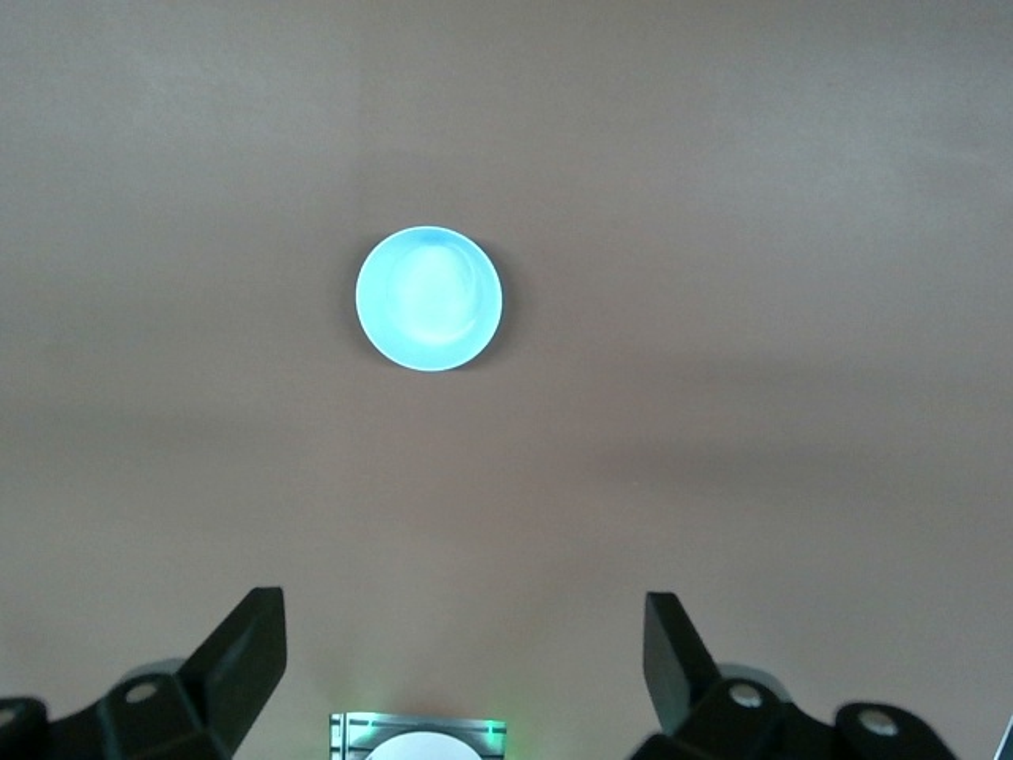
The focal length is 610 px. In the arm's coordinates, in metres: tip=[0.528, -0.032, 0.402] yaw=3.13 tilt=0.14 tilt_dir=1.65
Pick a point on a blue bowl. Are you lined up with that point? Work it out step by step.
Blue bowl: at (428, 292)
Where the gripper would land: (487, 343)
Error right in the picture ≈ -0.051 m
Error up in the picture ≈ 0.038 m
Picture right, in the arm's axes = (cos(yaw), sin(yaw)) = (cos(3.13), sin(3.13)) = (-1.000, 0.012)
Picture up, in the arm's axes = (-sin(yaw), cos(yaw)) = (-0.012, -1.000)
Move = error right × picture right + error up × picture up = -0.051 × (-1.000, 0.012) + 0.038 × (-0.012, -1.000) = (0.051, -0.039) m
Goal = tip + move = (0.528, -0.032) + (0.051, -0.039) = (0.579, -0.071) m
Distance to move = √(0.051² + (-0.039)²) = 0.064 m
Lined up (within 0.02 m)? 0.064 ≥ 0.02, so no
